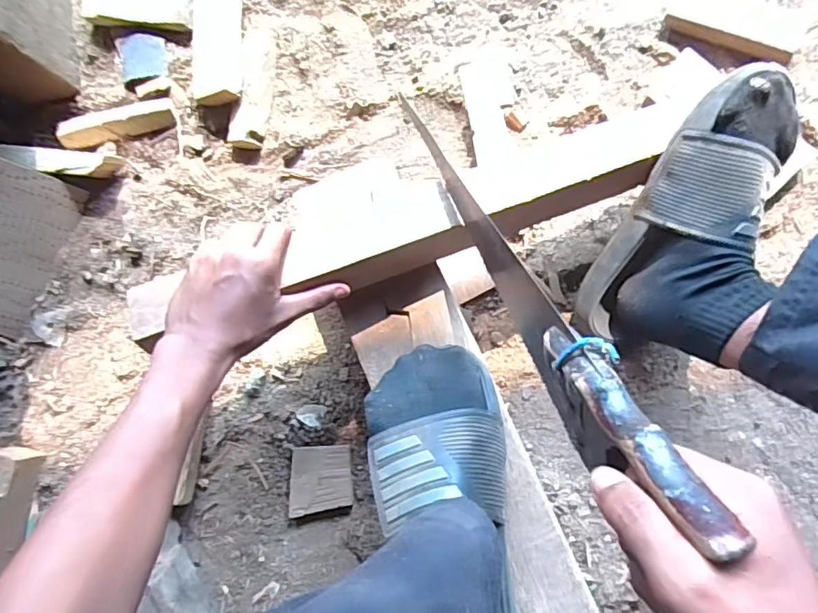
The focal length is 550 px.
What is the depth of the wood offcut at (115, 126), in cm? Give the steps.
Edges: (57, 138), (173, 109)
Real size ~ 13.3 cm
Apparent size = sqrt((173 - 57)**2 + (138 - 109)**2) = 120 px
Depth = focal length * real size / apparent size = 550 * 13.3 / 120 = 61.0 cm
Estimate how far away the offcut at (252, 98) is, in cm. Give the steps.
Edges: (266, 28), (245, 149)
Real size ~ 13.5 cm
Apparent size = sqrt((266 - 245)**2 + (149 - 28)**2) = 123 px
Depth = focal length * real size / apparent size = 550 * 13.5 / 123 = 60.4 cm
